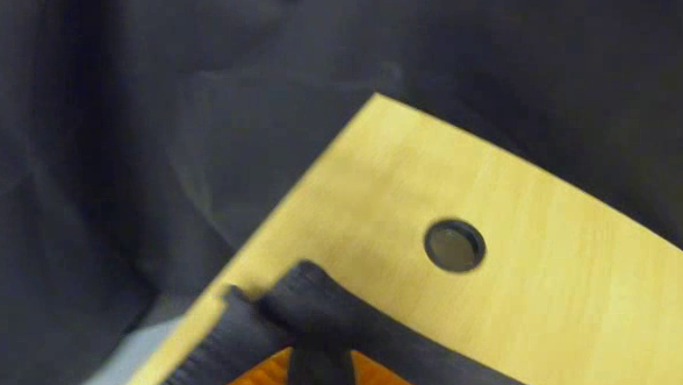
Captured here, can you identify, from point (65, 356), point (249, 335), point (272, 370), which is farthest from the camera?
point (65, 356)

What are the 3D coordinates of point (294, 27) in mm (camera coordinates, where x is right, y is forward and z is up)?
(-58, 434, 242)

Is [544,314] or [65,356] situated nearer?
[544,314]

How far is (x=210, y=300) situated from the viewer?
242mm

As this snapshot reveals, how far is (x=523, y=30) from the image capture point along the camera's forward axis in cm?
29.9

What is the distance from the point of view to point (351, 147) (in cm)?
35.9

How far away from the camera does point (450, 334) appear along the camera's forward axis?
0.821ft

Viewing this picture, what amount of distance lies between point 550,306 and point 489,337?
6.9 centimetres

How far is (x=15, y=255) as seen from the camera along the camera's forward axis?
40.6cm

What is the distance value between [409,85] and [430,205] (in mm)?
200

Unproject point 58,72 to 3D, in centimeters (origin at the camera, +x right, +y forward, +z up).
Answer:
(-35.6, 34.9, 17.6)

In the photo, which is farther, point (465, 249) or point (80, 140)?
point (80, 140)

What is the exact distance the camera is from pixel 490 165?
1.199 ft

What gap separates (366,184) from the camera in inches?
13.06

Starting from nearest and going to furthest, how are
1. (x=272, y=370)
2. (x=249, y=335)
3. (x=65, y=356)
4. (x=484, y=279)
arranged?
(x=272, y=370)
(x=249, y=335)
(x=484, y=279)
(x=65, y=356)

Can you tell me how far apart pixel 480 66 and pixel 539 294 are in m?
0.27

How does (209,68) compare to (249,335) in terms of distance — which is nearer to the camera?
(249,335)

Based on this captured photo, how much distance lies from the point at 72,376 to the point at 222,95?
89.2 cm

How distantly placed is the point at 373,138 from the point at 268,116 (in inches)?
9.03

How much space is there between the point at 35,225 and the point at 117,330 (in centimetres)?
44.7

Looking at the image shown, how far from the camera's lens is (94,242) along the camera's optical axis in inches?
22.28

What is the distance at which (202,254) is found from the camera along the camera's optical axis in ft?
2.42

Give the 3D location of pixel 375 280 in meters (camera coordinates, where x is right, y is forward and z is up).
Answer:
(0.026, 0.273, -0.076)
